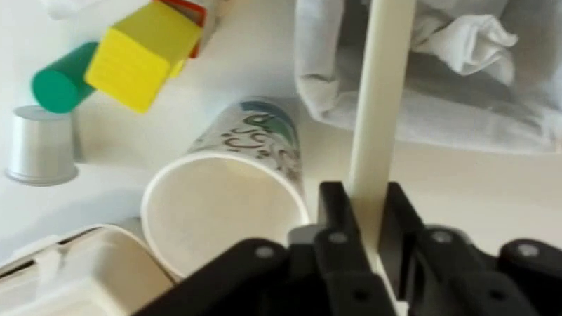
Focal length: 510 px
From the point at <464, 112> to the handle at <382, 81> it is 0.122 m.
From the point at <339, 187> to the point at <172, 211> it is 0.152 m.
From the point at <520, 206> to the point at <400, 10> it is 0.273 m.
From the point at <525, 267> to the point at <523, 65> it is 0.205 m.
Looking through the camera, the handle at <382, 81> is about 0.153 m away.
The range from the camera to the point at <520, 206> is 0.374 m.
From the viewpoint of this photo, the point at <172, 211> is 0.289 m away.
